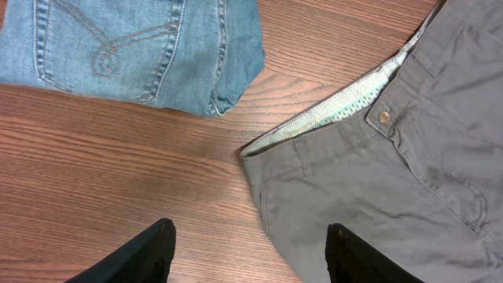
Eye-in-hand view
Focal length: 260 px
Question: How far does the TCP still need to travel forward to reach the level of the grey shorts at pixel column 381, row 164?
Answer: It's 22.7cm.

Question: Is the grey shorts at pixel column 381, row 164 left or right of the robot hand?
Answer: Easy: right.

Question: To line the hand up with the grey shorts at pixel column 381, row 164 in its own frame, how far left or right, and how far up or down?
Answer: Go 17.6cm to the right and 10.7cm down.

